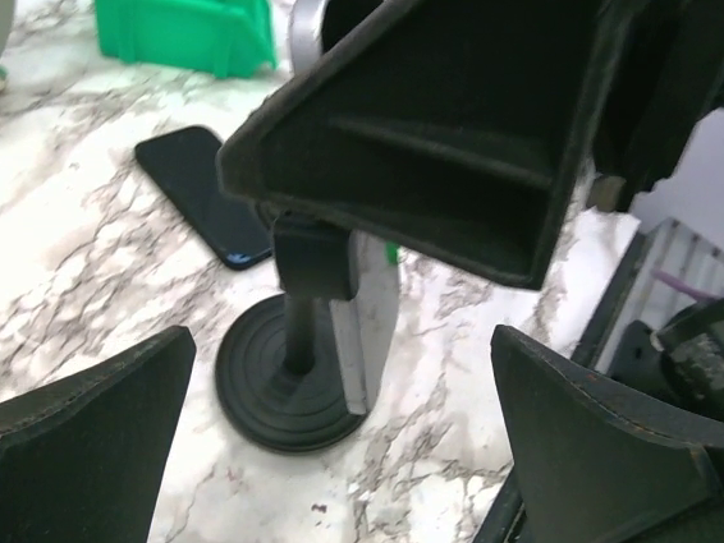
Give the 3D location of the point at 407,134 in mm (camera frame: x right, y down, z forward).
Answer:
(9, -27, 100)

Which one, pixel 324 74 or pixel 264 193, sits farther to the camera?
pixel 264 193

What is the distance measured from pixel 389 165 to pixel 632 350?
453mm

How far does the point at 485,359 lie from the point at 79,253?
0.328 metres

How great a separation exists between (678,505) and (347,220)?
81 millimetres

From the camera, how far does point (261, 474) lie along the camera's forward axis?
31.6cm

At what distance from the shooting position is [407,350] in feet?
1.327

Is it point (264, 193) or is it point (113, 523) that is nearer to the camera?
point (113, 523)

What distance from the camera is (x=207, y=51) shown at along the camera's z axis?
505 millimetres

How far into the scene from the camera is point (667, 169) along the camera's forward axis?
10.1cm

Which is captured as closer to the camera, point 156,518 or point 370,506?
point 156,518

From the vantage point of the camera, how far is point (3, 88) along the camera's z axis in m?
0.428

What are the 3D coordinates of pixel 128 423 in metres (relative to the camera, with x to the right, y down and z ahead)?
(-0.051, 0.033, 0.109)

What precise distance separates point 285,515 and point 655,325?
418 millimetres

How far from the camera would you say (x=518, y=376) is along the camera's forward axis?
0.406 ft

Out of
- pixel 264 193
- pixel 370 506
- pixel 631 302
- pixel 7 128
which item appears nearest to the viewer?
pixel 264 193

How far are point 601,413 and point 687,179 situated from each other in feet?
2.088

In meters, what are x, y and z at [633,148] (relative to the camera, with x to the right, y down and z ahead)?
(0.055, -0.025, 0.100)

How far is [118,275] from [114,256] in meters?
0.018

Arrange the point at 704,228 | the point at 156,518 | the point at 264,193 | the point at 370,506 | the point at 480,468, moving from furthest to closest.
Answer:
1. the point at 704,228
2. the point at 480,468
3. the point at 370,506
4. the point at 156,518
5. the point at 264,193

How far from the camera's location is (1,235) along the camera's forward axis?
35.5 centimetres

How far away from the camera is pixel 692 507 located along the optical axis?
5.9 centimetres

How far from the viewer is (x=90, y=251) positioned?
0.369 metres
